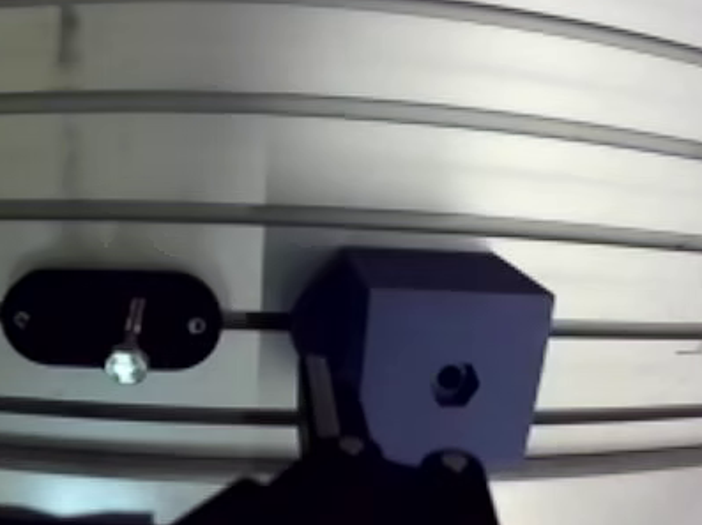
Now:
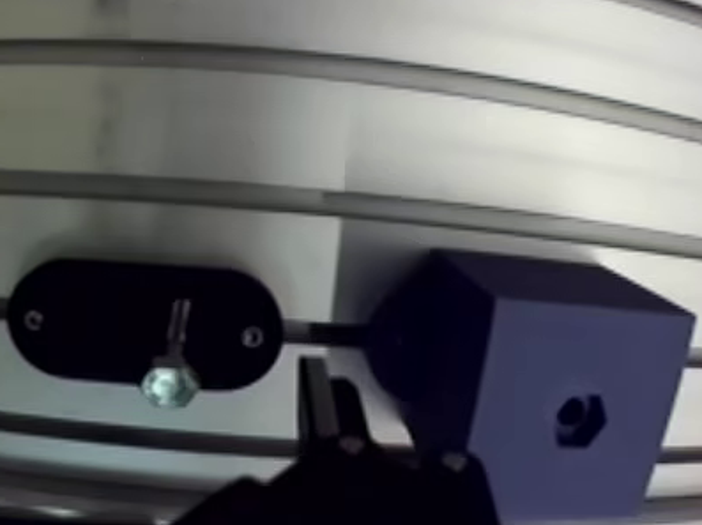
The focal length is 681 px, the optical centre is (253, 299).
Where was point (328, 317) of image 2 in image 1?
[259, 307]
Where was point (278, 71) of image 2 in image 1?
[208, 108]
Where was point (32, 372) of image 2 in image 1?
[24, 361]
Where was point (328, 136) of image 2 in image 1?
[250, 160]
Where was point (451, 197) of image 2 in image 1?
[357, 203]
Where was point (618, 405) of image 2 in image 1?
[489, 372]
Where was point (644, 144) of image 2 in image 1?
[531, 147]
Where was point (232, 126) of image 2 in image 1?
[172, 156]
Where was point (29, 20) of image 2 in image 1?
[4, 76]
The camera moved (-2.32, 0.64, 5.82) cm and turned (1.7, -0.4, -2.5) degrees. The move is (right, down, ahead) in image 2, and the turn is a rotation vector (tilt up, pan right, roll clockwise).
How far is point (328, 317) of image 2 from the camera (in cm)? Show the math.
Same point in image 1: (259, 307)
Lens distortion: small
Corrected for the turn = (259, 307) rotated by (-1.7, 0.4, 2.5) degrees = (263, 328)
Disparity in x = 263 - 328 = -65 px
Pixels from centre = 263 - 253 = 10 px
Depth = (focal length * move right - pixels from centre * move ahead) / disparity = (681 * (-2.32) - 10 * 5.82) / (-65) = (-1579.92 - 58.2) / (-65) = -1638.12 / (-65) = 25.2 cm
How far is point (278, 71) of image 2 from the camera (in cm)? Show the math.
Same point in image 1: (208, 108)
Lens distortion: too large to triangulate
Depth by eye: about 23.7 cm
